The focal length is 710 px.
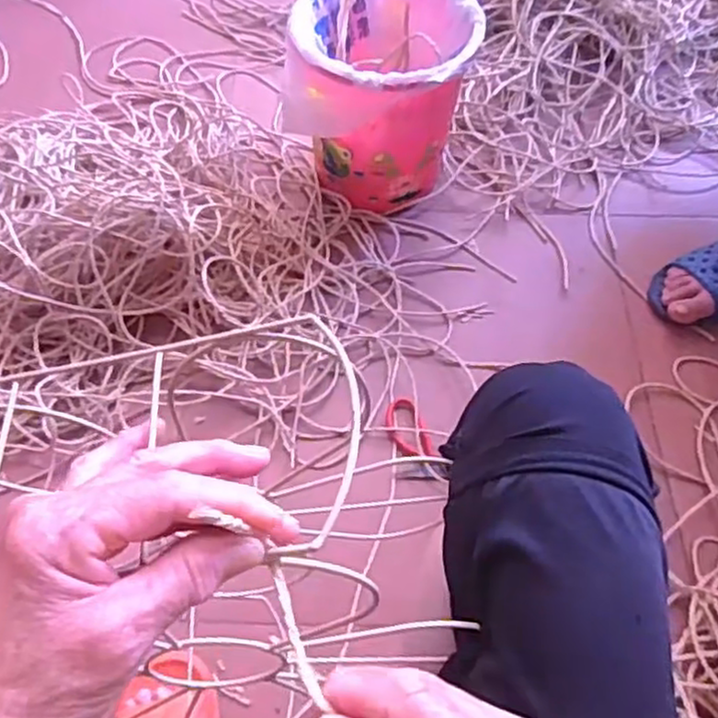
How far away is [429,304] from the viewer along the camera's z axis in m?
0.977

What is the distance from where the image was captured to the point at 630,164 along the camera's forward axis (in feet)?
3.620

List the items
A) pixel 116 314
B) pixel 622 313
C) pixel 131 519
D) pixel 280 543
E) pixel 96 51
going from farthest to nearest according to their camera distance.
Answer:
pixel 96 51, pixel 622 313, pixel 116 314, pixel 280 543, pixel 131 519

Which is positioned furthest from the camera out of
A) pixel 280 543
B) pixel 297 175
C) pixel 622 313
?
pixel 297 175

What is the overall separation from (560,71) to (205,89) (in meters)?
0.586

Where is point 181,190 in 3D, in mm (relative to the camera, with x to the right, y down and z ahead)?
(-219, -208, 858)

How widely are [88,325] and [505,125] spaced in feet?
2.312

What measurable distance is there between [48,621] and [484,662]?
24.9 cm

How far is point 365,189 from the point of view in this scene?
3.297 ft

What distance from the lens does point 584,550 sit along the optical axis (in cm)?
38.7

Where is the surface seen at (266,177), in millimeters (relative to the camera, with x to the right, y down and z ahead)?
(-141, -275, 1062)

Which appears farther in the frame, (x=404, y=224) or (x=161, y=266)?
(x=404, y=224)

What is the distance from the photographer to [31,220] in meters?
0.886

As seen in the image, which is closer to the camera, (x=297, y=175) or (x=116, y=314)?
(x=116, y=314)

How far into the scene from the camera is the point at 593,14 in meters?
1.141

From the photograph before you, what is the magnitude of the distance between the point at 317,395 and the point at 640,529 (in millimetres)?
549

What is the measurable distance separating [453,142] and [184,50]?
514mm

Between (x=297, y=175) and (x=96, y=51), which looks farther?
(x=96, y=51)

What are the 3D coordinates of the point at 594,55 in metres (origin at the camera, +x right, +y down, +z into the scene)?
(0.383, -0.496, 1.155)

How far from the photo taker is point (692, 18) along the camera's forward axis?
3.674 ft

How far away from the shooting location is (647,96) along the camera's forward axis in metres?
1.136

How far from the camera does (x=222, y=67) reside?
1194 mm

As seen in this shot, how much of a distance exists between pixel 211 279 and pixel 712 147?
2.611 ft
